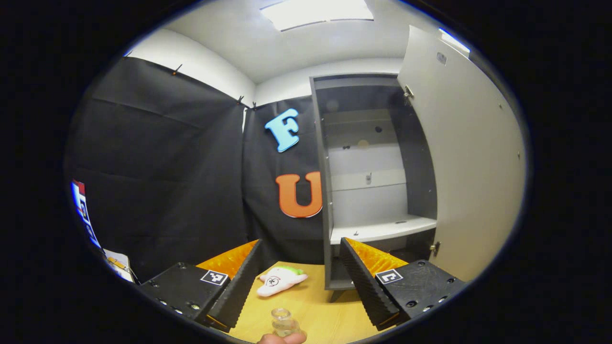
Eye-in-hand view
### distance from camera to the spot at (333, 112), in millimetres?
About 742 millimetres

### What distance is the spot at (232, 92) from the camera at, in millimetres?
About 1522 millimetres

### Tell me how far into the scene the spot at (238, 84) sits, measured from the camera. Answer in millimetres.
About 1608 millimetres

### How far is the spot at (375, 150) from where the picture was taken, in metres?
About 0.669 metres

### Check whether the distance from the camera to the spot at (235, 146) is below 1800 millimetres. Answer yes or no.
Yes

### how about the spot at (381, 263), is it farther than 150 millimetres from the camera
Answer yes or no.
No

